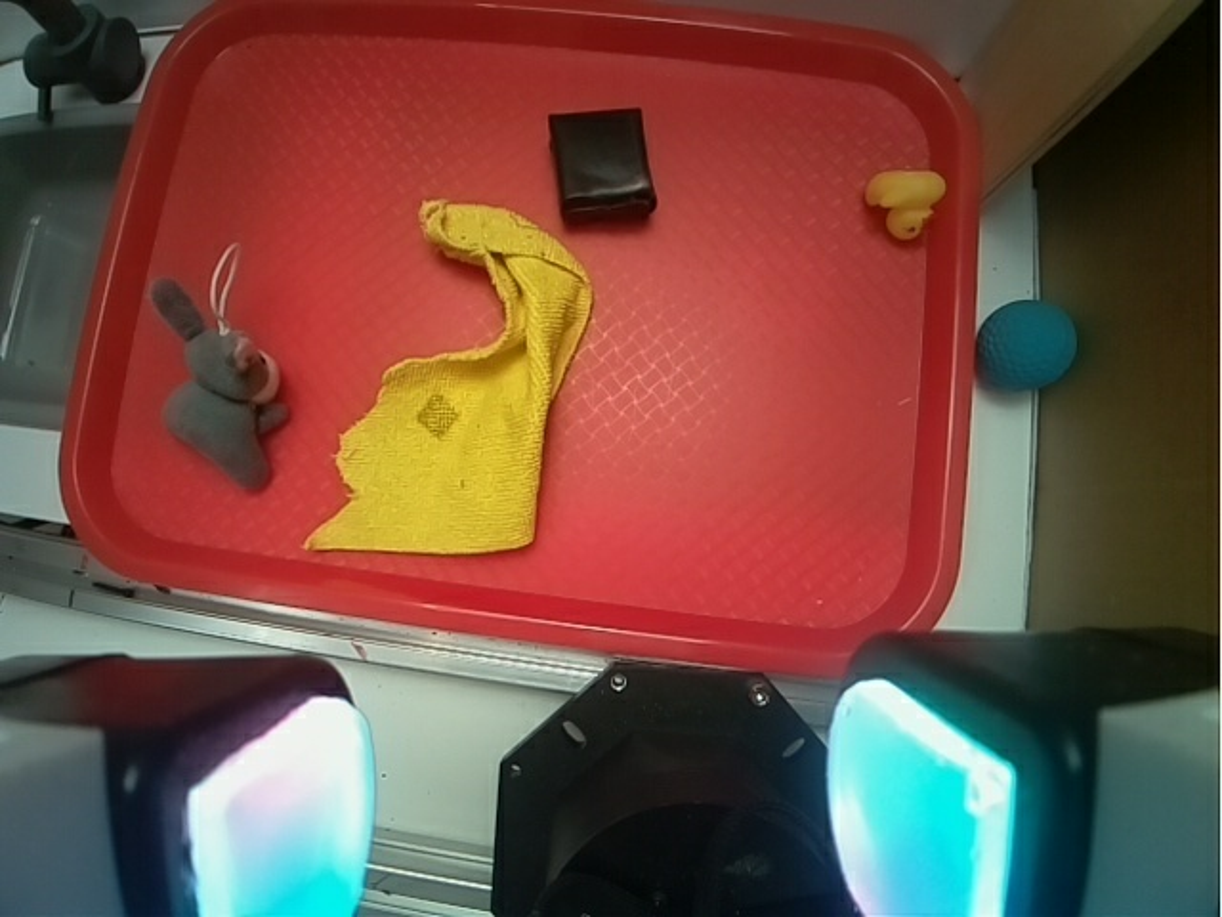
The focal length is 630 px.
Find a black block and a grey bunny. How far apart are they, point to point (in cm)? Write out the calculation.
Black block: pixel (600, 165), depth ≈ 27.7 cm
Grey bunny: pixel (220, 394), depth ≈ 26.3 cm
Gap across the image ≈ 19.2 cm
Depth gap = 27.7 − 26.3 = 1.4 cm
Total distance = √(gap across the image² + depth gap²) = √(19.2² + 1.4²) = 19.3 cm
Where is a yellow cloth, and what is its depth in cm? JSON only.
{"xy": [466, 411], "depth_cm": 27.0}
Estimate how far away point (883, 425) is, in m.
0.278
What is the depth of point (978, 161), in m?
0.278
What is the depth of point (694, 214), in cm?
28.9
